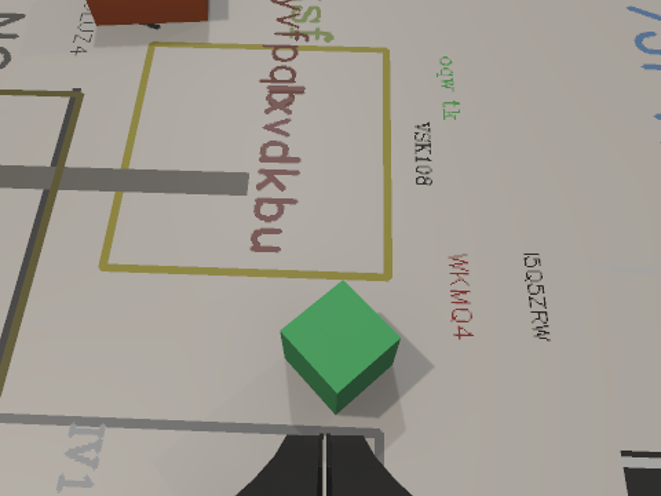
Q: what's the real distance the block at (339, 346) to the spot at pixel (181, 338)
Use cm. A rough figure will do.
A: 7
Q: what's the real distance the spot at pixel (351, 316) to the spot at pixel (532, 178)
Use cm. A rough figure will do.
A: 12
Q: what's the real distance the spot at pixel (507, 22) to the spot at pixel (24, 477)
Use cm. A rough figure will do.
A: 30
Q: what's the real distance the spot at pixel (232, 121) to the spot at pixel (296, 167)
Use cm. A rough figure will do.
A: 4
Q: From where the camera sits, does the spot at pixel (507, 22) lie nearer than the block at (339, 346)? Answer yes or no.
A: No
